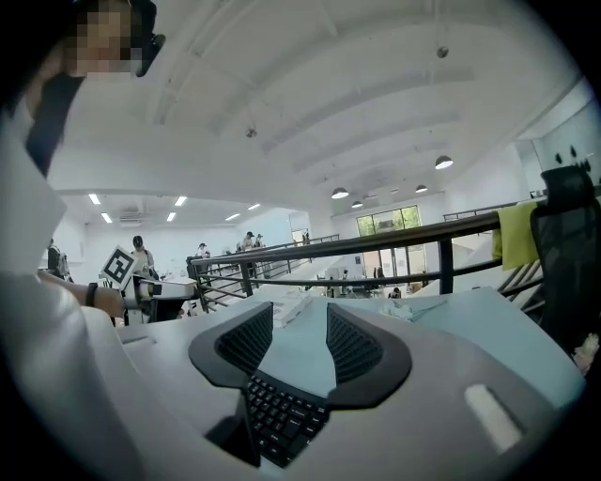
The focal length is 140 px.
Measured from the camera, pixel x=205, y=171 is 7.6 feet away.
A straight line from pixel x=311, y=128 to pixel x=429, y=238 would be 11.3 feet long.
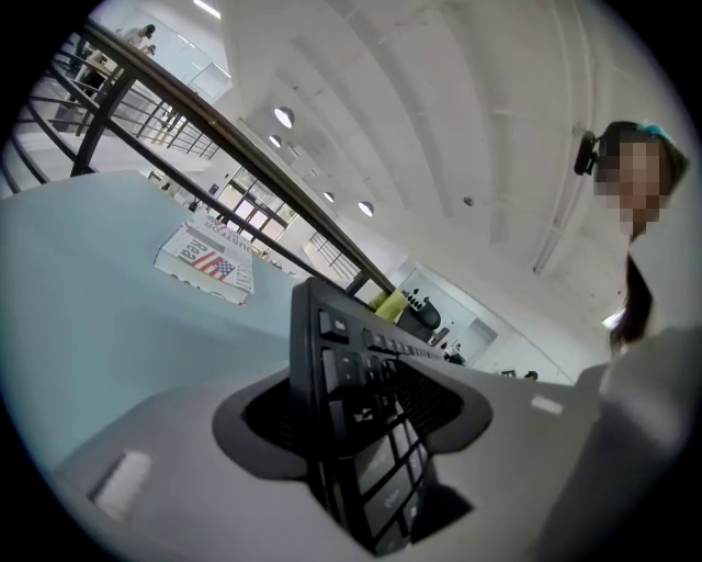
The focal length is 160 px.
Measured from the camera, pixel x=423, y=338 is 4.4 feet away.
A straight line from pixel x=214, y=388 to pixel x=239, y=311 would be 0.5 feet long.
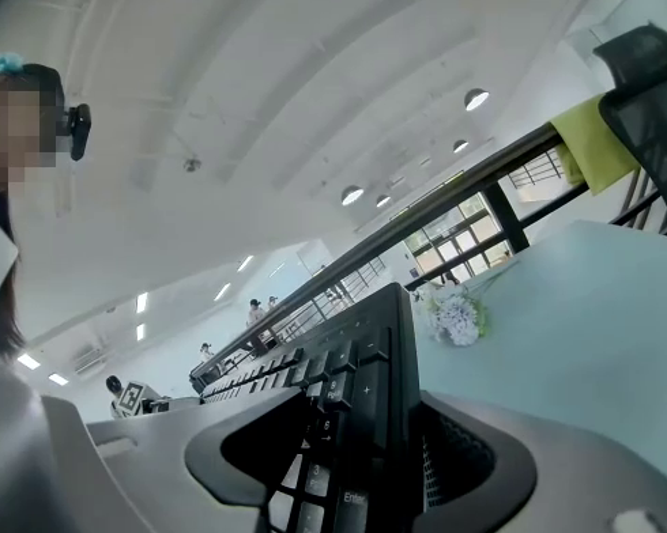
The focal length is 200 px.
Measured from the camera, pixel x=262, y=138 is 10.0 feet away.
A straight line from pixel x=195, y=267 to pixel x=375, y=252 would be 9.5 feet long.
